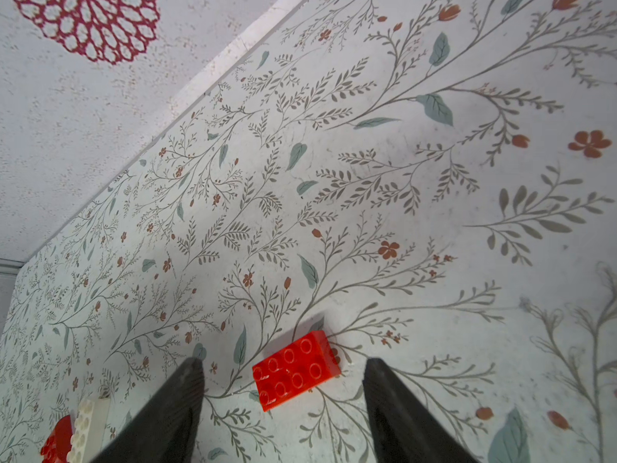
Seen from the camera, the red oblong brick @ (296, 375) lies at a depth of 19 cm.
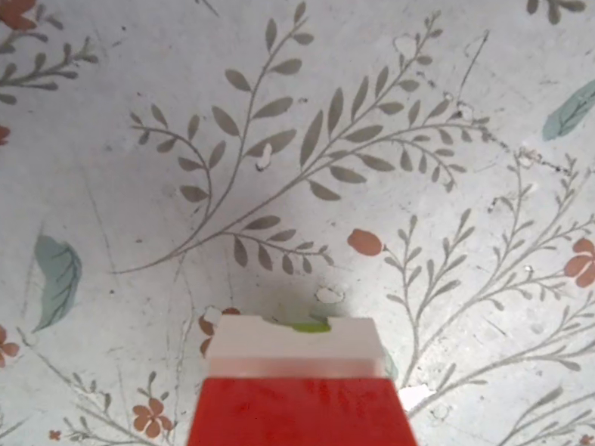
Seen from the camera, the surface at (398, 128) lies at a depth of 13 cm.
